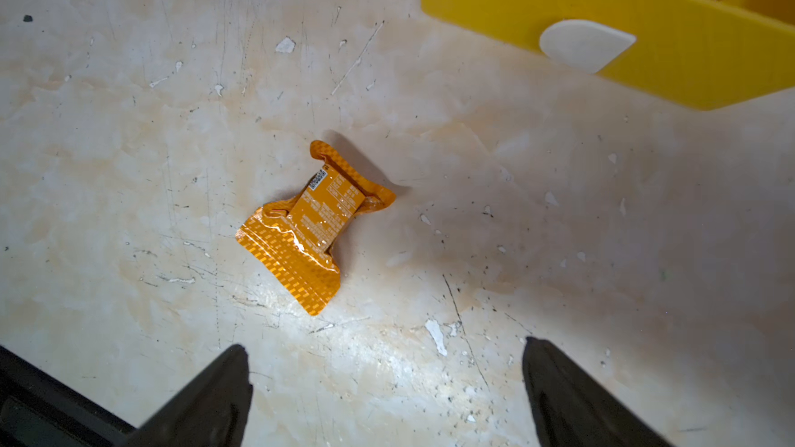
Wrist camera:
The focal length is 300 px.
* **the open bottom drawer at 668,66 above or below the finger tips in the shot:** above
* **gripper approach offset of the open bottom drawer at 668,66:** 109 mm
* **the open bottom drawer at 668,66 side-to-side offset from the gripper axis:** right: 147 mm
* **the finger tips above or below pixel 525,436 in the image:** above
